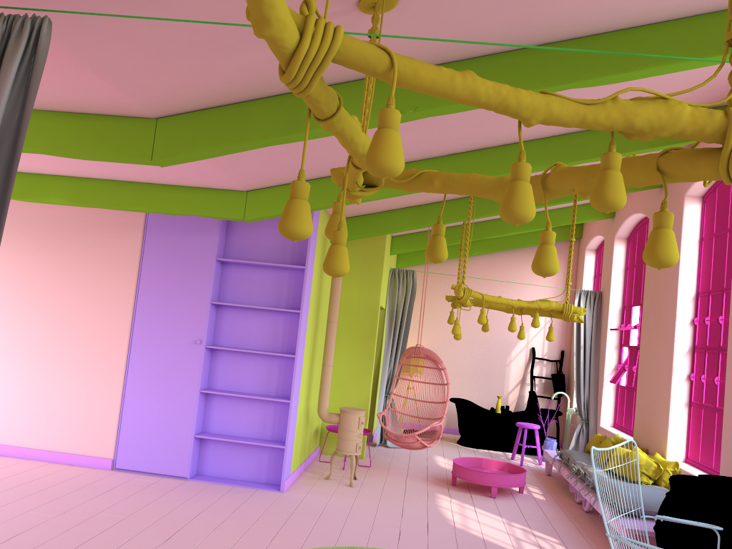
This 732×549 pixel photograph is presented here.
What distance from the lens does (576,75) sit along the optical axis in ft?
12.3

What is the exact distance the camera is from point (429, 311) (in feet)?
39.2

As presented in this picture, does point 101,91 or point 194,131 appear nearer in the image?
point 101,91

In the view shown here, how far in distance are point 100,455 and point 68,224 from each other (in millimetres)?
2534

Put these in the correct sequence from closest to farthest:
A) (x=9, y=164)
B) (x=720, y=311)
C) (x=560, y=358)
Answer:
(x=9, y=164)
(x=720, y=311)
(x=560, y=358)

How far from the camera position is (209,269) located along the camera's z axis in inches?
266

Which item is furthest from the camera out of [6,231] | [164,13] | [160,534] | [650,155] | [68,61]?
[6,231]

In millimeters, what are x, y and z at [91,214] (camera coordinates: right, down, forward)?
(-3020, -744, 6966)

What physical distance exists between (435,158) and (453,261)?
20.6 ft

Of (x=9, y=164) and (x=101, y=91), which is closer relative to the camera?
(x=9, y=164)

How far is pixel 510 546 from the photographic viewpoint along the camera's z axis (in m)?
5.56

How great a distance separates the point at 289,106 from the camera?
12.8 feet

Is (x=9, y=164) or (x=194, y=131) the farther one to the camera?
(x=194, y=131)

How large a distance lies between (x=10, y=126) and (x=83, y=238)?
497cm

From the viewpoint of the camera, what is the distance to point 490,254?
1193 cm

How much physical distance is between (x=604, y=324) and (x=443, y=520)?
190 inches

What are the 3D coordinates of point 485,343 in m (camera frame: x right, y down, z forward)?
(2.22, 1.15, 11.80)

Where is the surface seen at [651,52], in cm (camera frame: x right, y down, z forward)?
(168, -135, 372)

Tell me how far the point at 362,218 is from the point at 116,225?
9.40ft

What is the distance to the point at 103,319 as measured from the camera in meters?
6.85

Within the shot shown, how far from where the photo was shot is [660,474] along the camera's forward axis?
636 centimetres

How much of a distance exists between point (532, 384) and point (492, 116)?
7.50 meters

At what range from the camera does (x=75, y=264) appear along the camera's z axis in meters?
6.93
